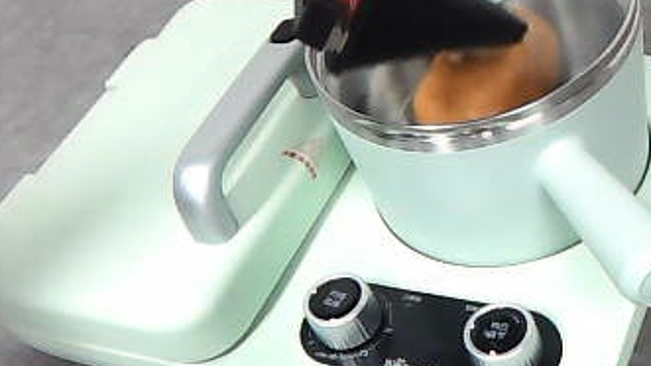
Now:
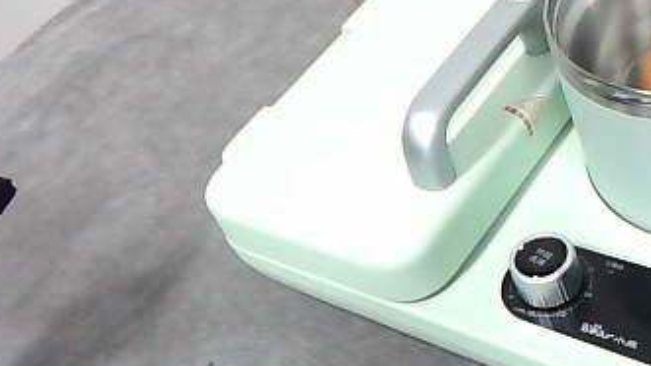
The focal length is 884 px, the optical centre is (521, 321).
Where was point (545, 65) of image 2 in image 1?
[319, 107]
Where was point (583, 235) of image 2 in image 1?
[377, 272]
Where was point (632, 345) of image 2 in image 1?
out of view
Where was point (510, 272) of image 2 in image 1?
[306, 318]
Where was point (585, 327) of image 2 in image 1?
[388, 363]
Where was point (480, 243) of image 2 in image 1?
[274, 291]
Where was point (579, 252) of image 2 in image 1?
[374, 289]
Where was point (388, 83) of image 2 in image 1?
[159, 138]
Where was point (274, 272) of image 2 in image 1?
[54, 348]
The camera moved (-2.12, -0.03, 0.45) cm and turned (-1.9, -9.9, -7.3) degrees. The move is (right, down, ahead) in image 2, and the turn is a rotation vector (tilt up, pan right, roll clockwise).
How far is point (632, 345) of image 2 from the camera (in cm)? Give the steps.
Match in image 1: out of view, so can't triangulate
Depth ≈ 40.5 cm
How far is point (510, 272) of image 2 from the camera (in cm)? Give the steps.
Match in image 1: (306, 318)
Lens distortion: small
Without the rotation = (306, 318) rotated by (1.9, 9.9, 7.3) degrees = (466, 272)
Disparity in x = 466 - 510 = -44 px
Pixels from centre = 466 - 521 = -55 px
Depth = (focal length * move right - pixels from centre * move ahead) / disparity = (884 * (-2.12) - (-55) * 0.45) / (-44) = (-1874.08 - (-24.75)) / (-44) = -1849.33 / (-44) = 42.0 cm
